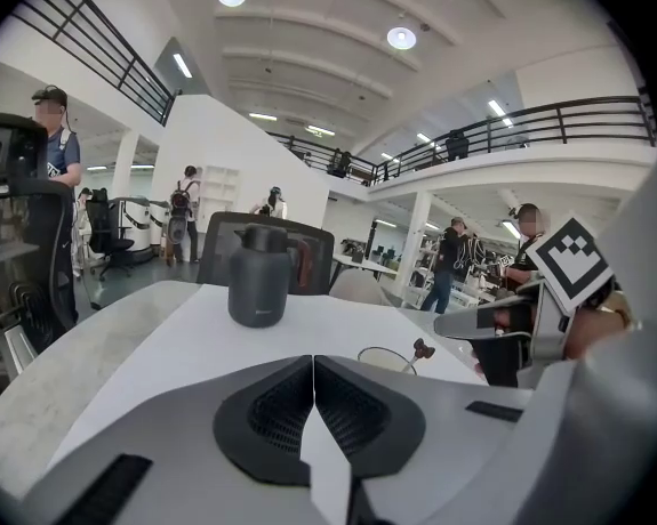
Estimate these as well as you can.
Looking at this photo, what's the depth of the point at (178,301)?
Answer: 33 centimetres
Tell me the distance from the viewpoint to the point at (313,211).
Answer: 351 centimetres
what is distance of the point at (463,172) to the camera
Answer: 215 centimetres
What's the camera's distance to the point at (405,252)?
Answer: 347 centimetres
Please tell me the depth of the point at (288,330) as seen from the camera.
Answer: 35 centimetres
how far the point at (405,134) from the point at (313,211)
Answer: 435 centimetres
what is distance between the point at (178,301) and the point at (170,293)
Answer: 6 centimetres
